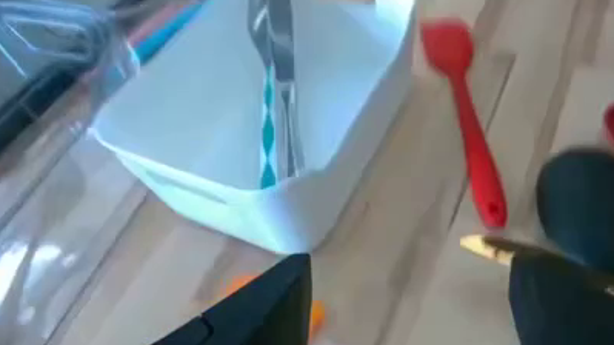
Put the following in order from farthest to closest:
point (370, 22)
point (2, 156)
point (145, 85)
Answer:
1. point (2, 156)
2. point (370, 22)
3. point (145, 85)

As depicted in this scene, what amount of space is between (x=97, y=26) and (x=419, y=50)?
0.776ft

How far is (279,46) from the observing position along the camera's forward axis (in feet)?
1.15

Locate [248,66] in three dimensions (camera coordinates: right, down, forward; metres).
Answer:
(-0.045, -0.083, 0.403)

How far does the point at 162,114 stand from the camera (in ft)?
1.11

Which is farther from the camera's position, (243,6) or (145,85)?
(243,6)

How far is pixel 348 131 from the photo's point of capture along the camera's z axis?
0.29 metres

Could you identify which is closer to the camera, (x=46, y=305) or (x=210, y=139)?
(x=46, y=305)

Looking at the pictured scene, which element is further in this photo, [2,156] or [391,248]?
[2,156]

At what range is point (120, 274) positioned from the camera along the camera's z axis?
337 millimetres

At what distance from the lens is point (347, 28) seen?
0.38 m

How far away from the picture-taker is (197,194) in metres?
0.27

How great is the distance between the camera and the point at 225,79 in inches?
15.19

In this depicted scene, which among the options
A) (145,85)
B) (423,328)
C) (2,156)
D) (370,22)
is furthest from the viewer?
(2,156)

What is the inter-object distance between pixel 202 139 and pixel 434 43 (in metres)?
0.20

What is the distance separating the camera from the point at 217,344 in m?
0.07

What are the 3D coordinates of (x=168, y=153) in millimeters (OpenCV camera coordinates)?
(-92, -13, 351)

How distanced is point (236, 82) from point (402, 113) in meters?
0.13

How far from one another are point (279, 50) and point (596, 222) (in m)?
0.23

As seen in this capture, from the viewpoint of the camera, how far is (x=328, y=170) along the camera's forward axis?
276 millimetres

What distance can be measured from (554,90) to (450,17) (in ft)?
0.39

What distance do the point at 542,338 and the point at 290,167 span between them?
0.25 meters

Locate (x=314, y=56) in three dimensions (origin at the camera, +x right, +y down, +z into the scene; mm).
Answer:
(7, -92, 402)
